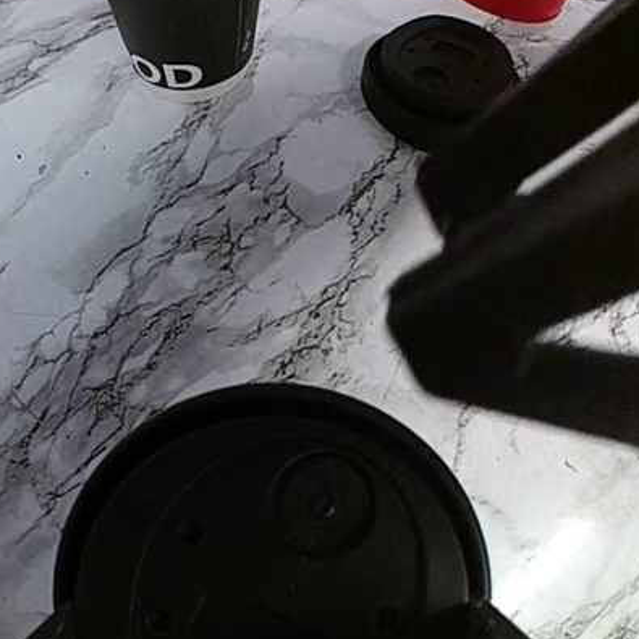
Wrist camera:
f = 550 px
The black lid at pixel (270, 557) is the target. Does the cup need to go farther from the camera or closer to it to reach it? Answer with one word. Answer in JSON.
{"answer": "closer"}
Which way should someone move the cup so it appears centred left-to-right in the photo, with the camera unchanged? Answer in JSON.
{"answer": "right"}
